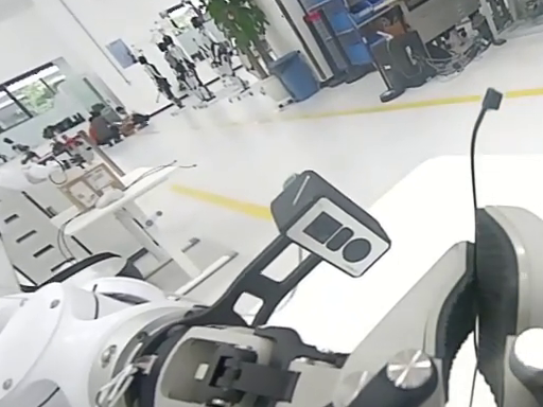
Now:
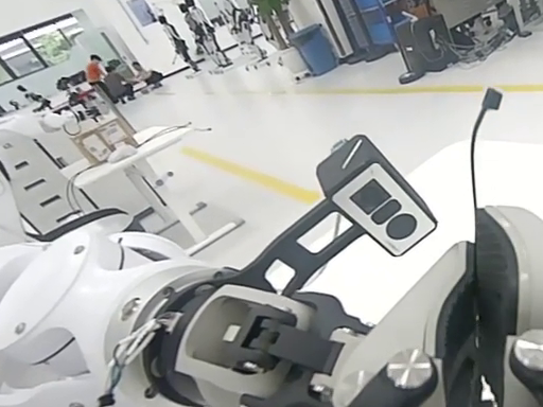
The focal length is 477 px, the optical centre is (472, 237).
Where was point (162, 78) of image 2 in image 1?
[147, 118]
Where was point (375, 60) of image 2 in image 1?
[356, 81]
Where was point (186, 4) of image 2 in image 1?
[164, 43]
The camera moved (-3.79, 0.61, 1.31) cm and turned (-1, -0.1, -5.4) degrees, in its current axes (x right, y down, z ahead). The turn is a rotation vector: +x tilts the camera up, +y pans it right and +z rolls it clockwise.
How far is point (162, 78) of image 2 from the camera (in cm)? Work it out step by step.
In image 1: (147, 118)
Lens distortion: small
Without the rotation = (147, 118) rotated by (1, 0.1, 5.4) degrees = (160, 79)
Disparity in x = 160 - 162 = -2 px, too small to triangulate
Estimated depth: about 592.9 cm
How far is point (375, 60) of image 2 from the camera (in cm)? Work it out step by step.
In image 1: (356, 81)
Lens distortion: small
Without the rotation = (356, 81) rotated by (1, 0.1, 5.4) degrees = (372, 62)
Disparity in x = 372 - 375 = -3 px, too small to triangulate
Estimated depth: about 477.1 cm
